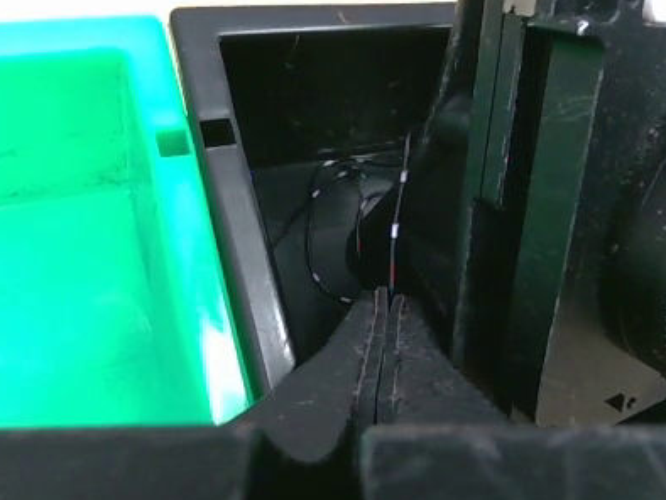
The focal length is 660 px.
Relative to the camera, the spot at (125, 330) sits at a depth of 20.8 cm.
The spot at (279, 252) lies at roughly 22.5 cm from the camera.
The nearer to the camera, of the spot at (239, 105) and the green bin at pixel (22, 39), is the green bin at pixel (22, 39).
The distance from the green bin at pixel (22, 39) to the spot at (485, 463) is 14.8 cm.
Of the spot at (485, 463) and the spot at (147, 34), the one in front from the camera's view is the spot at (485, 463).
Comparing the spot at (279, 458) and the spot at (53, 353), the more distant object is the spot at (53, 353).
From the spot at (147, 34) to the spot at (53, 353) it is 9.9 cm.
